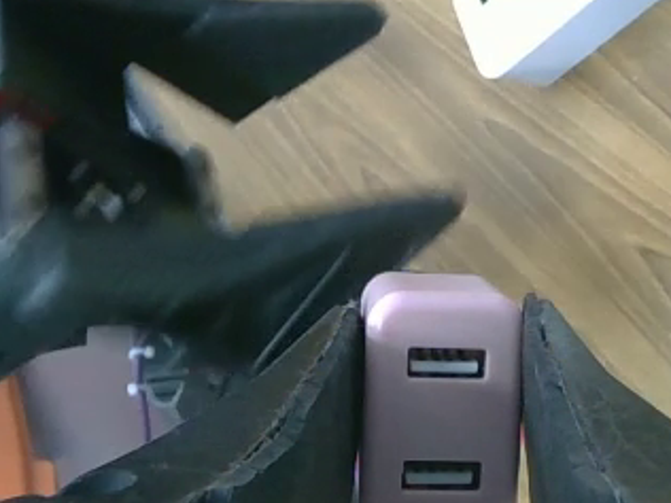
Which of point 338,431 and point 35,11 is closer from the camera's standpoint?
point 338,431

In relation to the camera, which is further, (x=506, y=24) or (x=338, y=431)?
(x=506, y=24)

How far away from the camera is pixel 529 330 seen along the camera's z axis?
0.128 m

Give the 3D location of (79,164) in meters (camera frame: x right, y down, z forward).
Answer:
(-0.077, -0.027, 0.273)

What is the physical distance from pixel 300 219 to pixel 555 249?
0.438 feet

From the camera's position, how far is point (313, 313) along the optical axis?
0.864 ft

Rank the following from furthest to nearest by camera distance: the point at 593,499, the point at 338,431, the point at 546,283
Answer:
the point at 546,283 → the point at 338,431 → the point at 593,499

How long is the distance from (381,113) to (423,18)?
0.178ft

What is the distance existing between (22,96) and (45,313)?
0.240 feet

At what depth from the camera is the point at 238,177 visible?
0.546 m

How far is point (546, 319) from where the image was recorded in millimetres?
130

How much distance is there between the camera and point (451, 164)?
38.4cm

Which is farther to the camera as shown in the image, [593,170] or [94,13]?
[593,170]

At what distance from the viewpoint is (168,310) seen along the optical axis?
233mm

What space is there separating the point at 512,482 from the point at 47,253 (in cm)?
13.4

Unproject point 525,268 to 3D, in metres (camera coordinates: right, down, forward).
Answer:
(0.080, 0.007, 0.348)

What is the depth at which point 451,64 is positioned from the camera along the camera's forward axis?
382 mm

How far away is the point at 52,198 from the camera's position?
0.256 metres

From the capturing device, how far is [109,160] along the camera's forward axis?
10.89 inches

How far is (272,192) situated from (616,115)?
0.830 feet

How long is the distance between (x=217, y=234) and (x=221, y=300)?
2.0cm

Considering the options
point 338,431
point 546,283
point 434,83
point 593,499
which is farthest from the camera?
point 434,83

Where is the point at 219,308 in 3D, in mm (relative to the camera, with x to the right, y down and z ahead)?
(-32, 16, 250)
